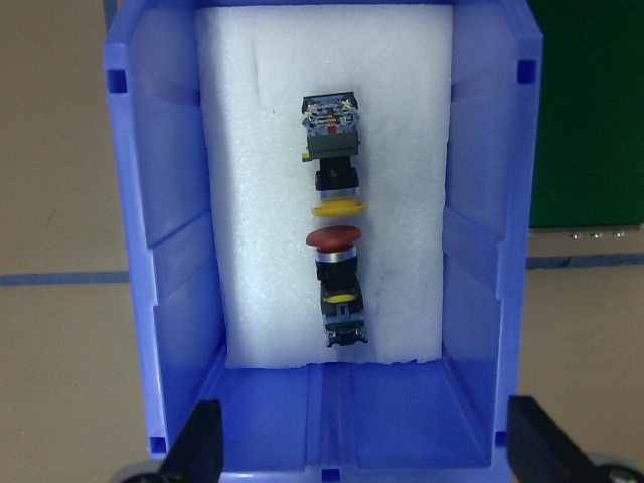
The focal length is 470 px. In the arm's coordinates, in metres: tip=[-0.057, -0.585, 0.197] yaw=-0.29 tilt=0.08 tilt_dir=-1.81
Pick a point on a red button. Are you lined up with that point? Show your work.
Red button: pixel (338, 287)
Spot straight below the gripper: (343, 284)
Error right in the picture: about -0.003 m
Error up in the picture: about -0.001 m
Picture right, in the arm's axes = (cos(yaw), sin(yaw)) = (cos(-0.29), sin(-0.29)) = (0.958, -0.286)
Picture up, in the arm's axes = (-sin(yaw), cos(yaw)) = (0.286, 0.958)
Move = error right * picture right + error up * picture up = -0.003 * (0.958, -0.286) + (-0.001) * (0.286, 0.958) = (-0.003, 0.000) m
New position = tip + move = (-0.057, -0.585) + (-0.003, 0.000) = (-0.060, -0.585) m
Distance to move = sqrt((-0.003)^2 + 0.000^2) = 0.003 m
Lined up (within 0.02 m)? 0.003 < 0.02, so yes
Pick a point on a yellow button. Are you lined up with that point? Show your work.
Yellow button: pixel (332, 160)
Spot straight below the gripper: (343, 284)
Error right in the picture: about -0.005 m
Error up in the picture: about 0.083 m
Picture right, in the arm's axes = (cos(yaw), sin(yaw)) = (cos(-0.29), sin(-0.29)) = (0.958, -0.286)
Picture up, in the arm's axes = (-sin(yaw), cos(yaw)) = (0.286, 0.958)
Move = error right * picture right + error up * picture up = -0.005 * (0.958, -0.286) + 0.083 * (0.286, 0.958) = (0.019, 0.081) m
New position = tip + move = (-0.057, -0.585) + (0.019, 0.081) = (-0.038, -0.504) m
Distance to move = sqrt(0.019^2 + 0.081^2) = 0.083 m
Lined up (within 0.02 m)? 0.083 >= 0.02, so no
